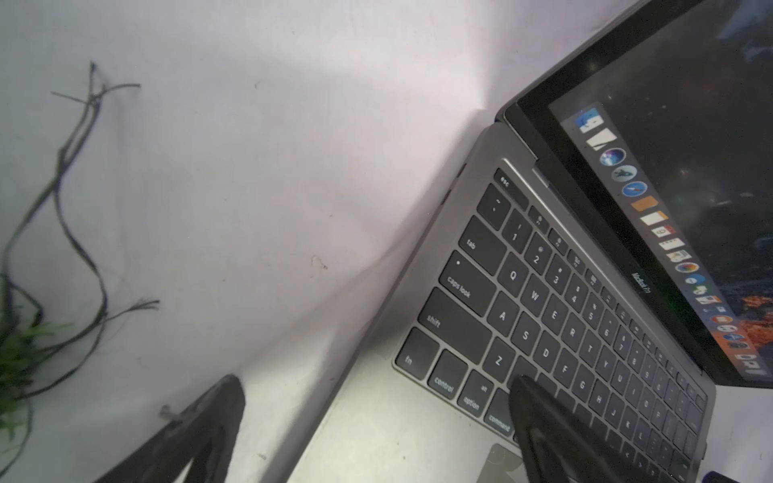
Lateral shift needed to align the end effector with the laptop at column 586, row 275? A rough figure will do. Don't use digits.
one hundred twenty-four millimetres right

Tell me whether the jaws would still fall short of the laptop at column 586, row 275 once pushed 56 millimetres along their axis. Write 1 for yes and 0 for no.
1

